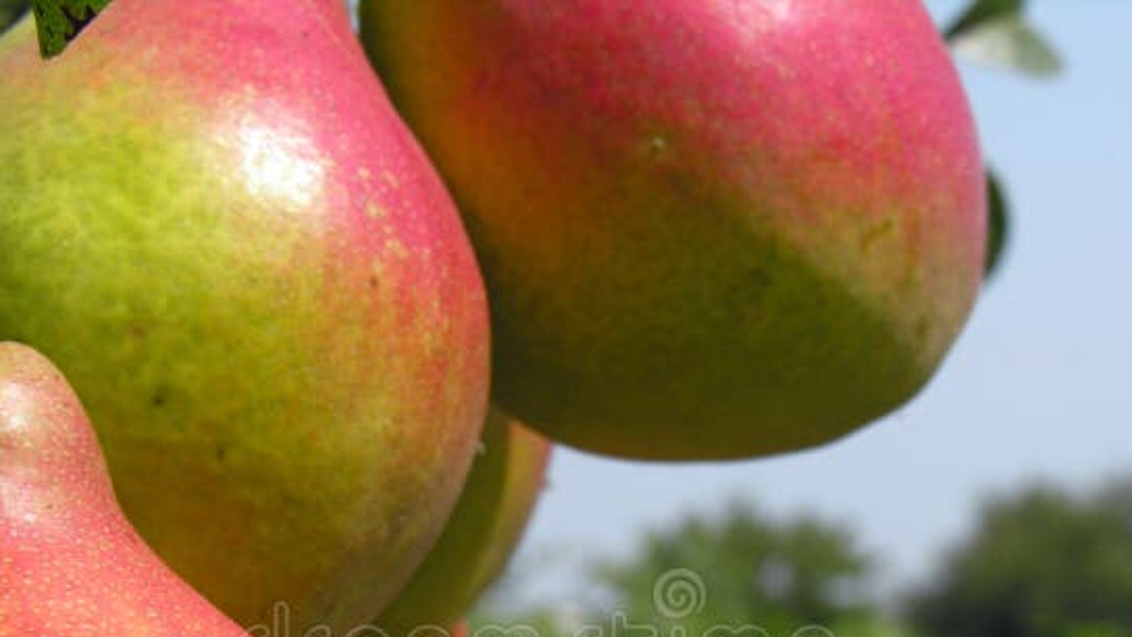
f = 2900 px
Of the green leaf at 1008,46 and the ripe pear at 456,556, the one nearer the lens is the ripe pear.
